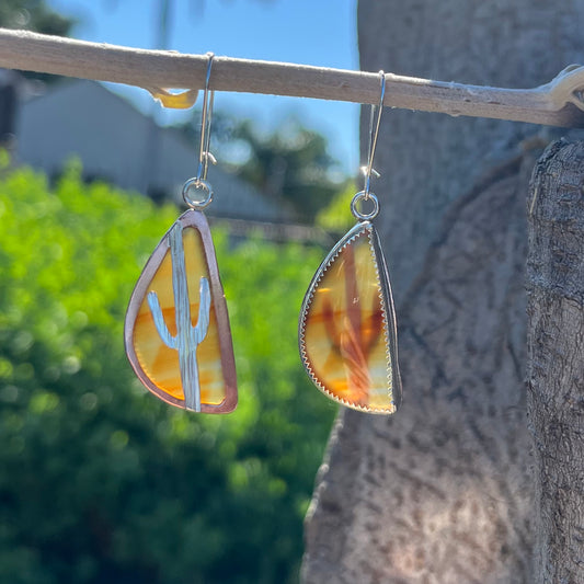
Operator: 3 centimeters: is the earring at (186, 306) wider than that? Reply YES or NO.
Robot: NO
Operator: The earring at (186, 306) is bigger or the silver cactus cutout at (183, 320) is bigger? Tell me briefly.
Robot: The earring, I'd say.
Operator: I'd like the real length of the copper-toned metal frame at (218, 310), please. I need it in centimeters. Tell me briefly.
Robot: Roughly 3.0 centimeters.
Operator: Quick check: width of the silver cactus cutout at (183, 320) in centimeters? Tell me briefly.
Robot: Looks like 0.8 centimeters.
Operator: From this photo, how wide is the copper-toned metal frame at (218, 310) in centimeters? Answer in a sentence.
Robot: My estimate is 1.6 centimeters.
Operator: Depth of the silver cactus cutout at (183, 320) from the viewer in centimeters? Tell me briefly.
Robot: About 18.3 centimeters.
